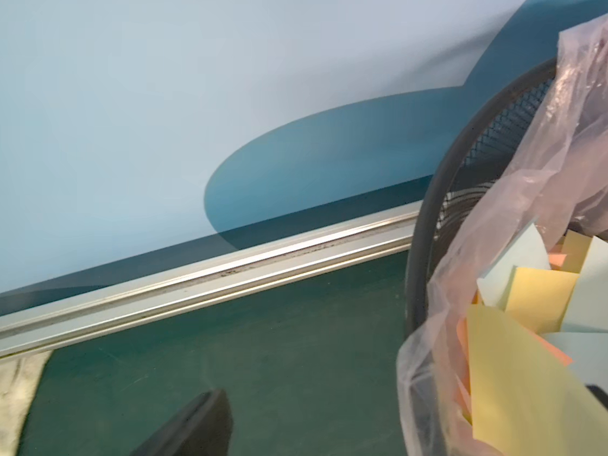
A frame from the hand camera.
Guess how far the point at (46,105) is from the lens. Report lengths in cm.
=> 25cm
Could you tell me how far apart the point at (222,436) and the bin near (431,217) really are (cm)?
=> 9cm
